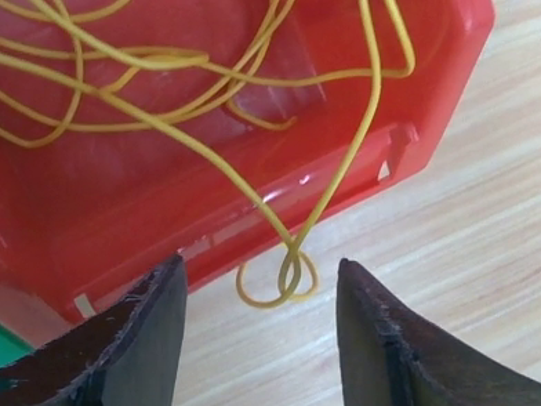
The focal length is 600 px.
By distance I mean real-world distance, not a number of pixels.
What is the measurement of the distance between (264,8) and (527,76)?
0.354ft

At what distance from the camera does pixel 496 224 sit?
23.2 cm

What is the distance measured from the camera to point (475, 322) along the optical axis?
23.6cm

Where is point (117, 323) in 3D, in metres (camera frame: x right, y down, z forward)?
(-0.025, 0.020, 0.099)

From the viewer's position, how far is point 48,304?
12.5 cm

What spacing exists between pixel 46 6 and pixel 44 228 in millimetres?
64

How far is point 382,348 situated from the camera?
0.09 meters

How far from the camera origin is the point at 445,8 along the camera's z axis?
12.9 cm

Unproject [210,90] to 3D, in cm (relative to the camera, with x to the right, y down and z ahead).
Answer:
(-1.9, -3.5, 18.5)

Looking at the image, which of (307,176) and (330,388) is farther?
(330,388)

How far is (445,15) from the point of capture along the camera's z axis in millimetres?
130

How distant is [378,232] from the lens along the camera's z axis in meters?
0.22

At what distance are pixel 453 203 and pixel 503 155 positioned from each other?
0.092 ft

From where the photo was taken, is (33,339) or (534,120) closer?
(33,339)

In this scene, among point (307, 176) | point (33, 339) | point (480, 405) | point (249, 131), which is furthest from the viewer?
point (249, 131)

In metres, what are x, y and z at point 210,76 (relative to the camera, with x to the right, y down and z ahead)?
(-0.019, -0.040, 0.187)

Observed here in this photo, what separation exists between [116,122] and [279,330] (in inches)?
3.54

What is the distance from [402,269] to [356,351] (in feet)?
0.37

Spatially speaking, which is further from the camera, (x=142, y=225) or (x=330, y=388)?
(x=330, y=388)

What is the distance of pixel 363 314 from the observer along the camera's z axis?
0.10 metres

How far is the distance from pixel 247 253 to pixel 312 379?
8.0 centimetres

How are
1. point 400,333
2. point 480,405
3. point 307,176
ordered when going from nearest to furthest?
point 480,405, point 400,333, point 307,176

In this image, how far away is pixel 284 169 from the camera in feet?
0.53
